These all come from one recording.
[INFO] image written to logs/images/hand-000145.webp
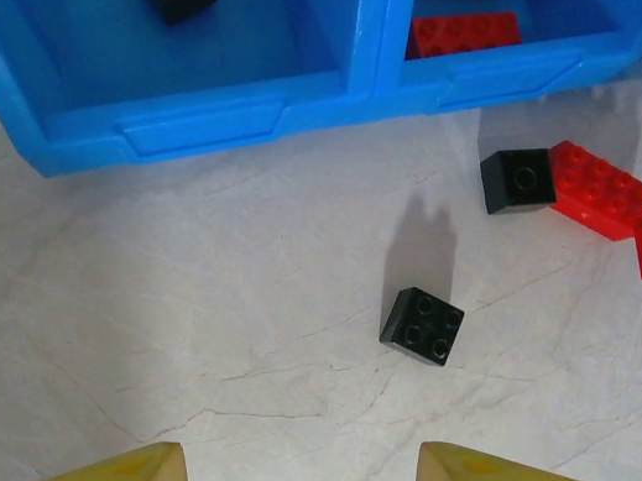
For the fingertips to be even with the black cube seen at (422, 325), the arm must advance 145 millimeters.
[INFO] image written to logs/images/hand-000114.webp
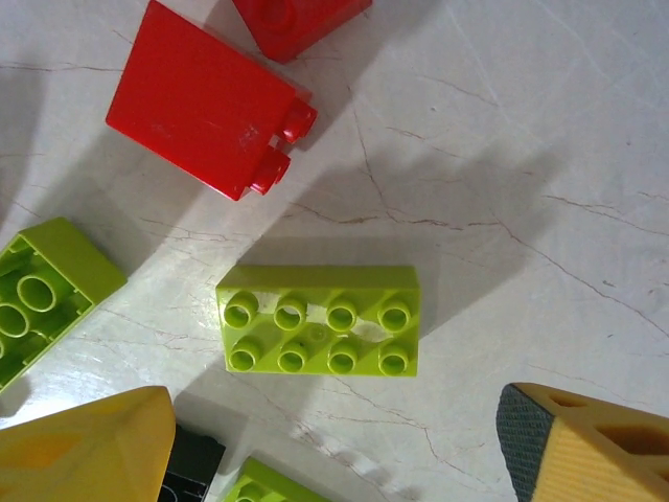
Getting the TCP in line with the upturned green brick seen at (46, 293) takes 96 millimeters to the left and 0 millimeters up.
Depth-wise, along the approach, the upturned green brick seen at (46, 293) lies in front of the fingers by 48 millimeters.
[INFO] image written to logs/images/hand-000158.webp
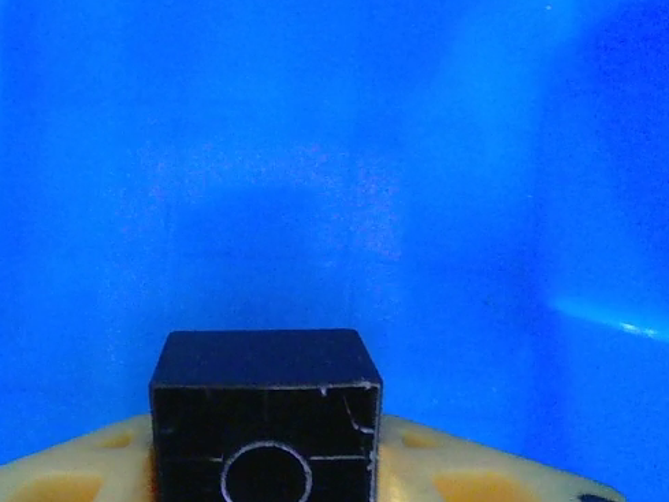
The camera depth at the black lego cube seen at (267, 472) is 77 millimeters.
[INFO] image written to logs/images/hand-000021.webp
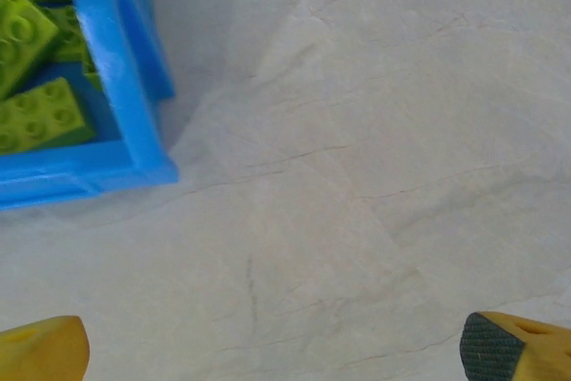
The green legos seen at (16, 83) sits 213 millimeters from the gripper's fingertips.
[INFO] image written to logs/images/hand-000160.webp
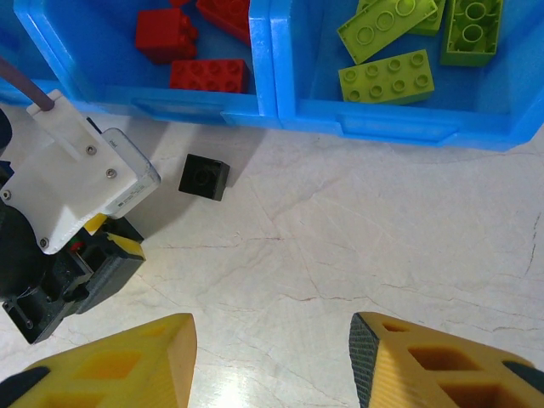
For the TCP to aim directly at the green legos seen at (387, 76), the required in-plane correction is 86 millimeters to the right and 49 millimeters up.
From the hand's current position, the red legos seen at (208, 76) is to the left.
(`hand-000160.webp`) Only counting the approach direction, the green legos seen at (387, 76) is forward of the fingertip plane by 196 millimeters.
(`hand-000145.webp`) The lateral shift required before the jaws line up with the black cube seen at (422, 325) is 63 millimeters to the right.
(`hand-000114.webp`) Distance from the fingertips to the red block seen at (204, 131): 72 millimeters.
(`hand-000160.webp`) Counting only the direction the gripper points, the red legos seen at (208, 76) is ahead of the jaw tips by 225 millimeters.
